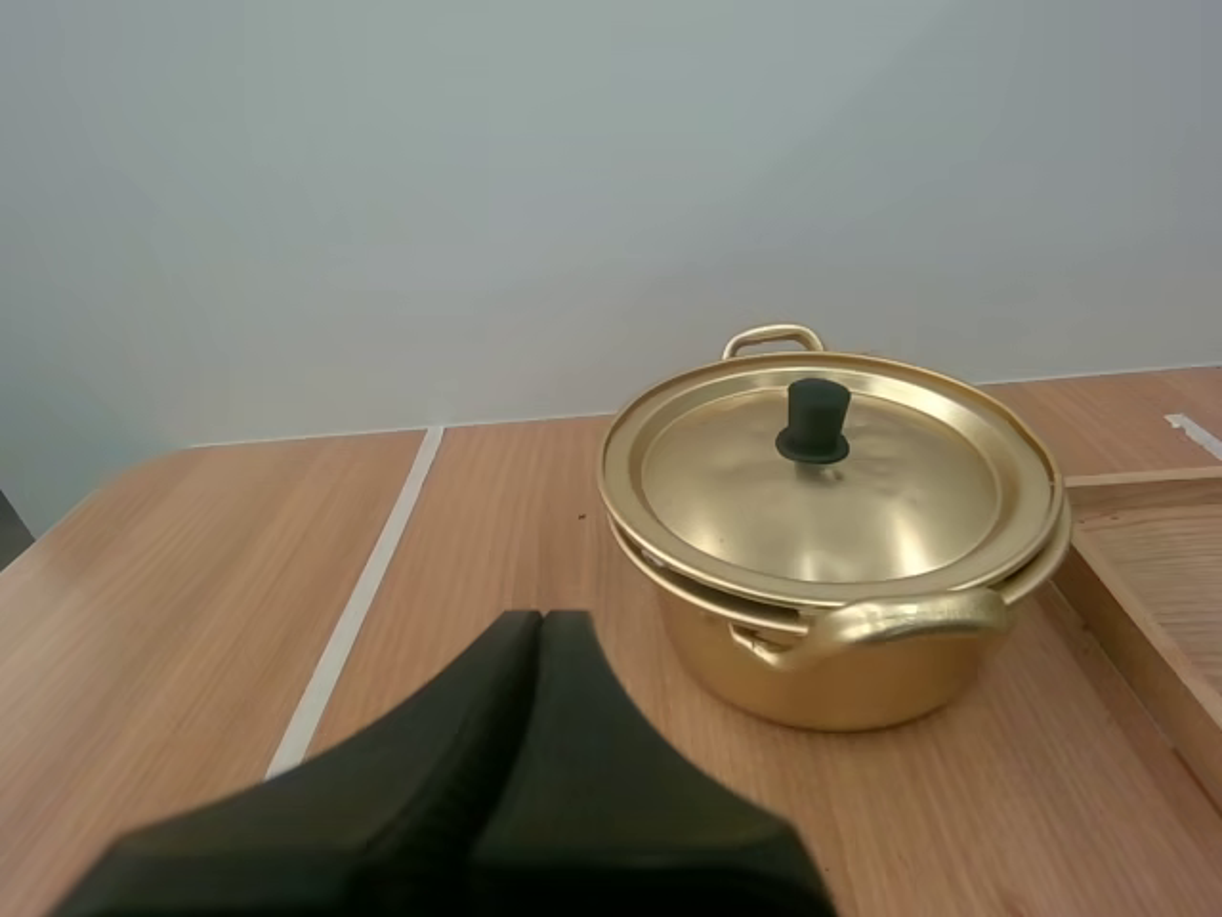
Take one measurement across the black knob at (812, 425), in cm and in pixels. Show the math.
True size ~ 3.3 cm
Opposite edges: (811, 465), (815, 377)
Apparent size = sqrt((815 - 811)**2 + (465 - 377)**2) = 88 px
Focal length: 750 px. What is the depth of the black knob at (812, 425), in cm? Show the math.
Distance from the camera = focal length * true size / apparent size = 750 * 3.3 / 88 = 28.1 cm
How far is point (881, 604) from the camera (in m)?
0.191
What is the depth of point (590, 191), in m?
0.431
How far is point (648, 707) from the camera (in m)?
0.287
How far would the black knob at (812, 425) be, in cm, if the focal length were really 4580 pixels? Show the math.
Distance from the camera = focal length * true size / apparent size = 4580 * 3.3 / 88 = 171.8 cm
